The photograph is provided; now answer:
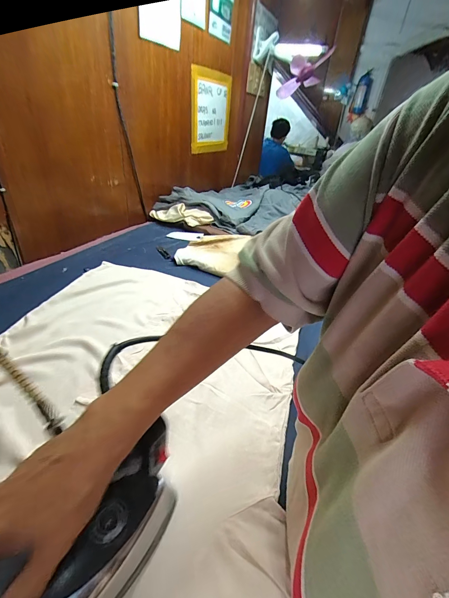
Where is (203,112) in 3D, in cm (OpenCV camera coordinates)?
(-9.4, -82.1, 124.5)

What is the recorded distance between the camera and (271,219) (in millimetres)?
1275

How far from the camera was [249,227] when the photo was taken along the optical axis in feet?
3.413

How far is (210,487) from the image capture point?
13.78 inches

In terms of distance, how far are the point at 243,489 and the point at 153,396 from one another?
21.5cm

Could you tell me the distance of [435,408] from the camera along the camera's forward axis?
0.143 meters

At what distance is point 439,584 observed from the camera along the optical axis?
0.412 feet

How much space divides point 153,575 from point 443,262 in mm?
369

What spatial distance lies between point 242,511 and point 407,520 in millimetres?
241

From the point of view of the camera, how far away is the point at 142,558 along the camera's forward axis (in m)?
0.280

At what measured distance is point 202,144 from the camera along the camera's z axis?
1.347m

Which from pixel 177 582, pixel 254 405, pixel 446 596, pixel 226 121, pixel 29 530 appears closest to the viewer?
pixel 446 596

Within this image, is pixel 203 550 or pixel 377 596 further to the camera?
pixel 203 550

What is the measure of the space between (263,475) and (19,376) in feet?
1.018

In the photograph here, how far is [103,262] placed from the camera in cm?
80.1

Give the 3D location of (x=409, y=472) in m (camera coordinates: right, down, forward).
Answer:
(0.097, 0.091, 0.148)

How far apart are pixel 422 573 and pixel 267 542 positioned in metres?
0.226

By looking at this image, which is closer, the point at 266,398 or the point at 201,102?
the point at 266,398

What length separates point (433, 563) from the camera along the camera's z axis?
0.425 ft

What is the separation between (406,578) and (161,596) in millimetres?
244

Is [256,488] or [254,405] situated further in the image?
[254,405]

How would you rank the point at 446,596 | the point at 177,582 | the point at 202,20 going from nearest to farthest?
the point at 446,596, the point at 177,582, the point at 202,20

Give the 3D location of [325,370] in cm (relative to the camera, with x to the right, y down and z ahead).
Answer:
(8.7, 6.1, 24.1)
